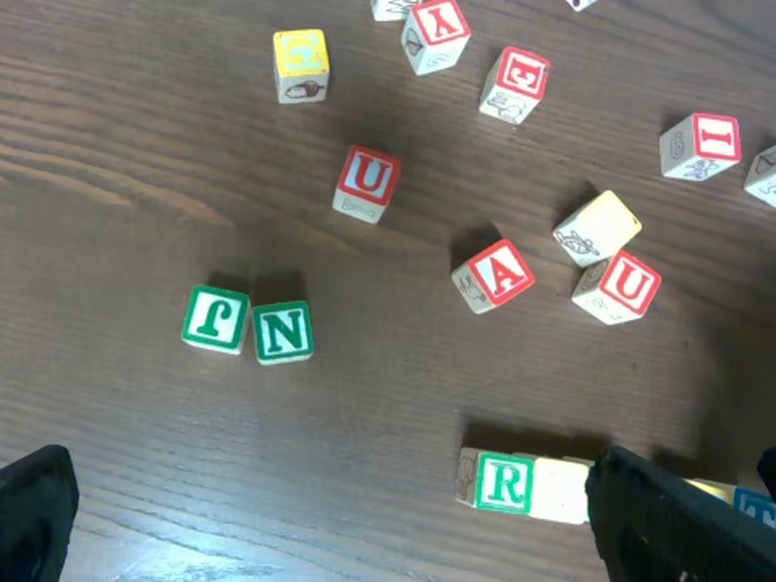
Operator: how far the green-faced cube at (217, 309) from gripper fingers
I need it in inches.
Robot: 7.4 in
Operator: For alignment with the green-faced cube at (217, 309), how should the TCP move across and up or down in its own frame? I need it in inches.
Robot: Left: 2.2 in, down: 2.2 in
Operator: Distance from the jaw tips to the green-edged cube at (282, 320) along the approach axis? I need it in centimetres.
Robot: 16.9 cm
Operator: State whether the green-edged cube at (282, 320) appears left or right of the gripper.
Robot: Left
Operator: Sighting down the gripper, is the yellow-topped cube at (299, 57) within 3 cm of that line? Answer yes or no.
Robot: No
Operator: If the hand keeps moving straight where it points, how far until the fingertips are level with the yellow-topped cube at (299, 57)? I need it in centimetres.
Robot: 26.4 cm
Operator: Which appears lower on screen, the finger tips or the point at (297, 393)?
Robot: The finger tips
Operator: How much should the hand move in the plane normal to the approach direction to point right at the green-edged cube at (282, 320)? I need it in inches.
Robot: Left: 0.9 in, down: 2.5 in
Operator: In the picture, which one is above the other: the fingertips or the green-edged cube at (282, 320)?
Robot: The green-edged cube at (282, 320)
